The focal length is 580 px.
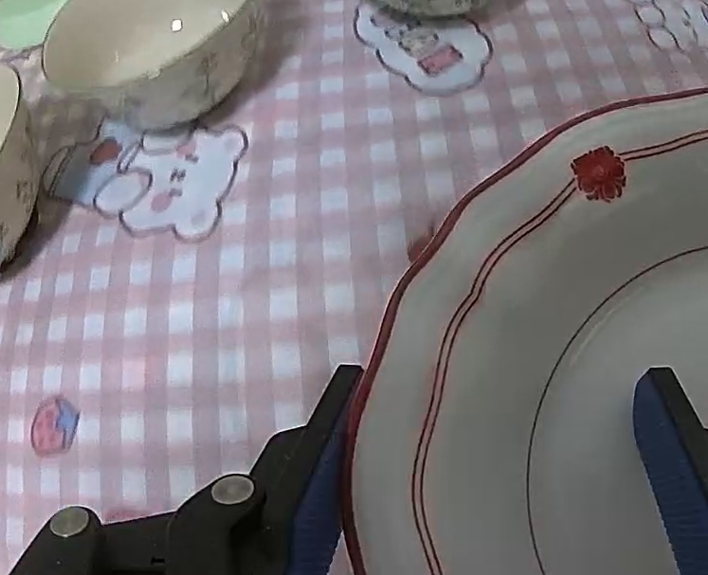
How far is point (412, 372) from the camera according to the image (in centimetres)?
10.4

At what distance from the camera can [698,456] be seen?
7.8cm

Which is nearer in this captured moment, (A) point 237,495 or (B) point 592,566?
(A) point 237,495

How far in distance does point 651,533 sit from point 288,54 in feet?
0.977

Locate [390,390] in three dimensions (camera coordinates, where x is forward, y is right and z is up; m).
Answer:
(0.103, 0.006, -0.018)

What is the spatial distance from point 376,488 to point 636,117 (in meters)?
0.094

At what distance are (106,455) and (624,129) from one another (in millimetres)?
233

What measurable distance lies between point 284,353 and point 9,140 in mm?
159

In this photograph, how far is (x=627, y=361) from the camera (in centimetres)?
11.9

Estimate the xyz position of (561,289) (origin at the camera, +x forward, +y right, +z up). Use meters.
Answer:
(0.117, 0.043, -0.001)

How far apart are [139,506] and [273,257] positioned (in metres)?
0.124

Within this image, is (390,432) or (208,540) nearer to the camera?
(208,540)

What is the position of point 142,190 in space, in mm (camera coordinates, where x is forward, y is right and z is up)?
(291, -113, 47)

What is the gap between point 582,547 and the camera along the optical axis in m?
0.109

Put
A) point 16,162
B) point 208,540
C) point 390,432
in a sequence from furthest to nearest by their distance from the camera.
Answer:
1. point 16,162
2. point 390,432
3. point 208,540

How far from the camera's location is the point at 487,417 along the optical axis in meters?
0.110

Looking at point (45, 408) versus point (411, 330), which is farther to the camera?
point (45, 408)

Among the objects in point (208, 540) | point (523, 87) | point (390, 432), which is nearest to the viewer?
point (208, 540)

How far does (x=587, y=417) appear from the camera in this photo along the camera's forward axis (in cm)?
11.7

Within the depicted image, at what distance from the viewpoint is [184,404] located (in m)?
0.236

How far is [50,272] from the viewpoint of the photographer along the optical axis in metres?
0.280

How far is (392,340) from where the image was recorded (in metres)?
0.106

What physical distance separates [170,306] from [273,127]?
0.343 feet
